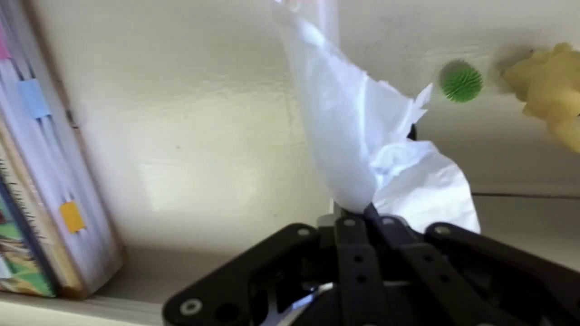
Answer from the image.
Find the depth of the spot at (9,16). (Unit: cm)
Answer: 21.2
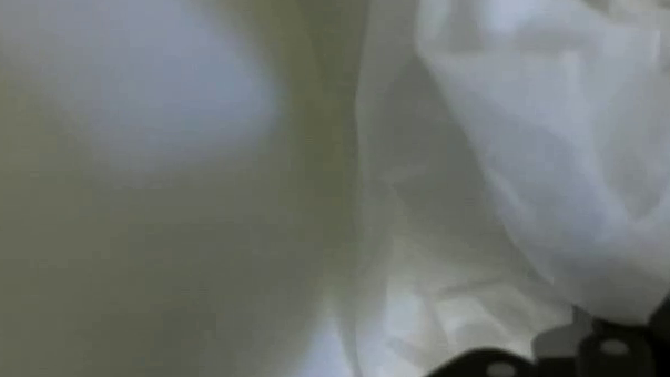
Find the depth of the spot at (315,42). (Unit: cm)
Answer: 17.3
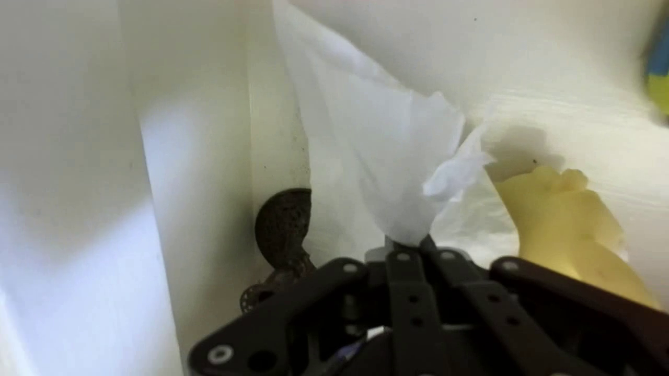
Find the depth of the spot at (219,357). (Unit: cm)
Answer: 8.5
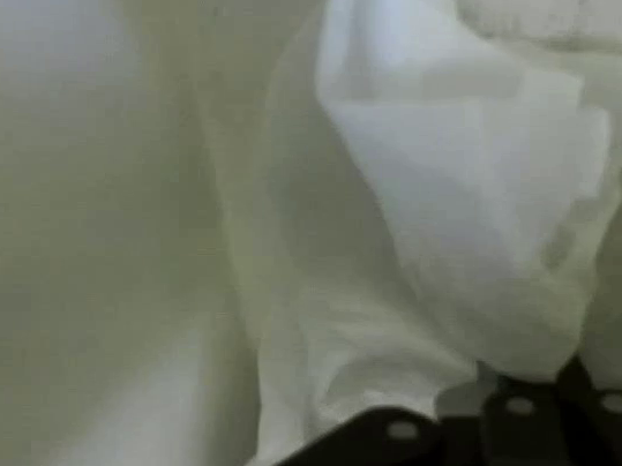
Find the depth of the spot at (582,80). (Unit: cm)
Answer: 14.0
